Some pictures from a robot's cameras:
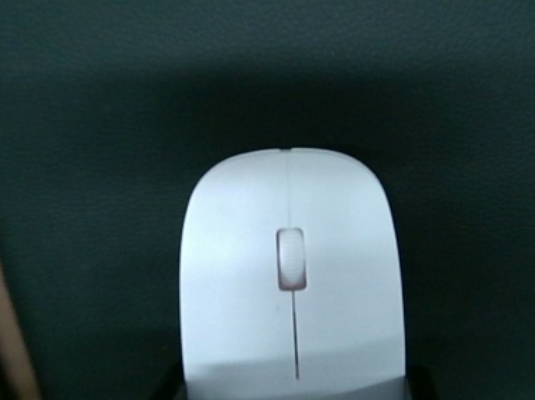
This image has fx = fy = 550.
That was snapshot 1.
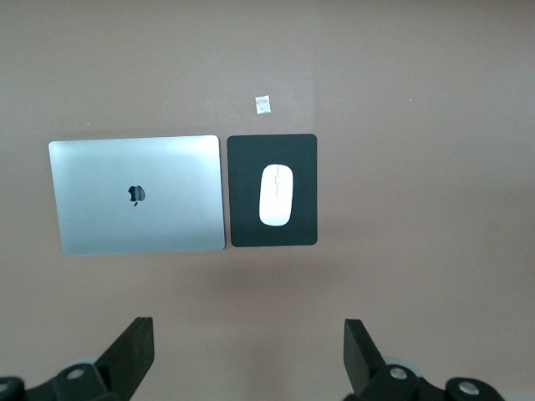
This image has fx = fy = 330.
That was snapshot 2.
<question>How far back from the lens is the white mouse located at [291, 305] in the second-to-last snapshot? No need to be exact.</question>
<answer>5 inches</answer>
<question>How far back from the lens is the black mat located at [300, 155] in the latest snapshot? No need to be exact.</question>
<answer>23 inches</answer>
